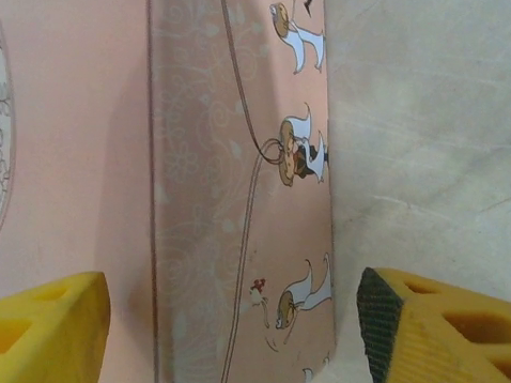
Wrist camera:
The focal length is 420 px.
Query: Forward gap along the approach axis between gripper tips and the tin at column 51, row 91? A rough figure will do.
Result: 4 centimeters
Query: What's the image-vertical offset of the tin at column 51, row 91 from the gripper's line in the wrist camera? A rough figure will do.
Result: up 3 centimeters
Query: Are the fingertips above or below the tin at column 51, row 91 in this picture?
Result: below
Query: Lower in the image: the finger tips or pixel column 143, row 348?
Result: pixel column 143, row 348
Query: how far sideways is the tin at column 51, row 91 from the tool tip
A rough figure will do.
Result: left 5 centimeters
